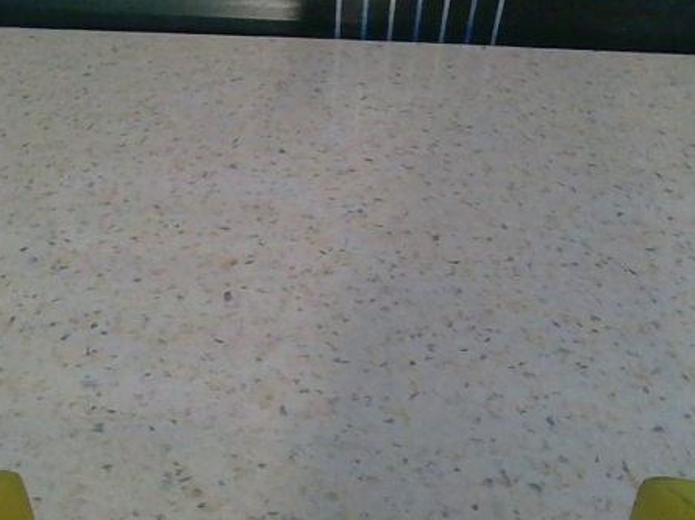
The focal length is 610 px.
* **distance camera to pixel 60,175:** 294 mm.
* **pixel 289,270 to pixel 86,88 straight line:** 202 mm.
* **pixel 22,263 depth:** 248 mm.
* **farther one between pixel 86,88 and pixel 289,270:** Pixel 86,88.
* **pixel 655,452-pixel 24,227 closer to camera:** Pixel 655,452.
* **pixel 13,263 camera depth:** 248 mm.
